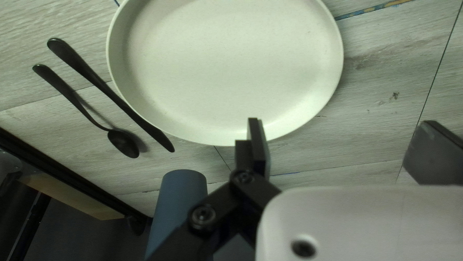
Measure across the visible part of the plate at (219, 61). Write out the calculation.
True size: about 25.0 cm
Edges: (110, 72), (340, 72)
Apparent size = 340 - 110 = 230 px
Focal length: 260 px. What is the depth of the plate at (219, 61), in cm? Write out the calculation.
Depth = focal length * true size / apparent size = 260 * 25.0 / 230 = 28.3 cm
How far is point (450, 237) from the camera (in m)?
0.07
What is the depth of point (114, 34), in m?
0.25
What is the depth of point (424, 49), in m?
0.28
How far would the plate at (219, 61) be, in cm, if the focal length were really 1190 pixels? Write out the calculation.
Depth = focal length * true size / apparent size = 1190 * 25.0 / 230 = 129.3 cm
